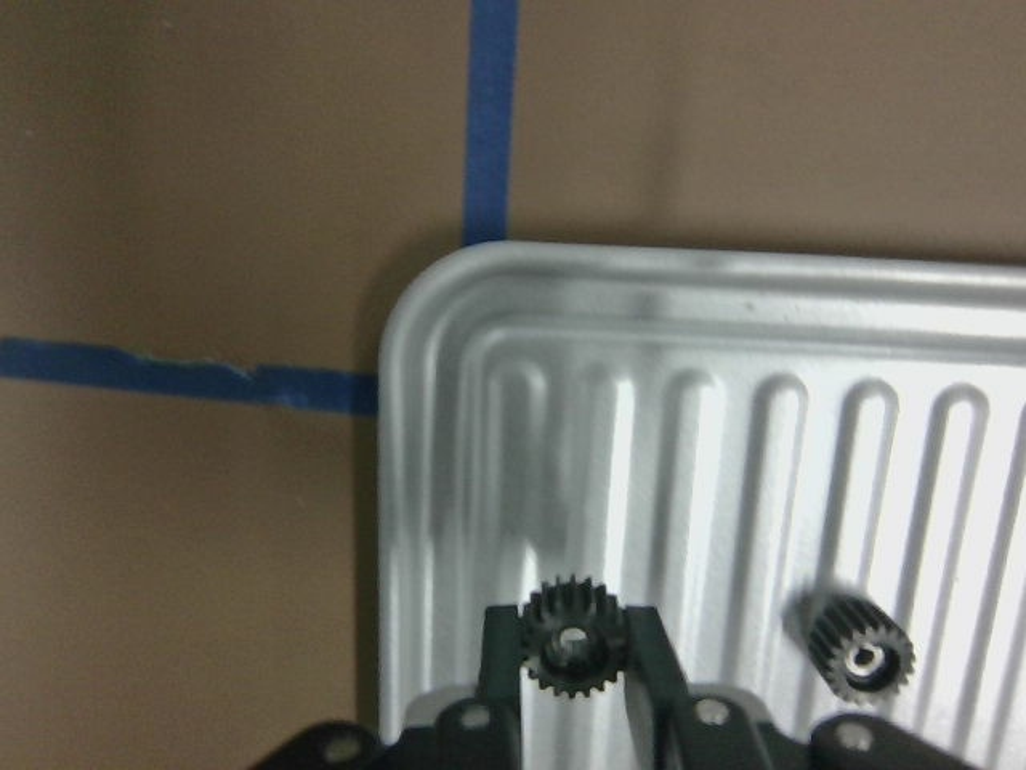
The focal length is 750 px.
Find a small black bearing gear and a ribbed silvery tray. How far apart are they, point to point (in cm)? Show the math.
Small black bearing gear: pixel (574, 632), depth ~ 15.0 cm
Ribbed silvery tray: pixel (722, 433), depth ~ 17.0 cm
Difference in the image plane ~ 5.2 cm
Depth difference = 17.0 - 15.0 = 2.0 cm
Distance = sqrt(difference in the image plane**2 + depth difference**2) = sqrt(5.2**2 + 2.0**2) = 5.6 cm
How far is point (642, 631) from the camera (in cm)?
14.5
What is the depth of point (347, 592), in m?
0.184
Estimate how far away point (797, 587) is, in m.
0.177
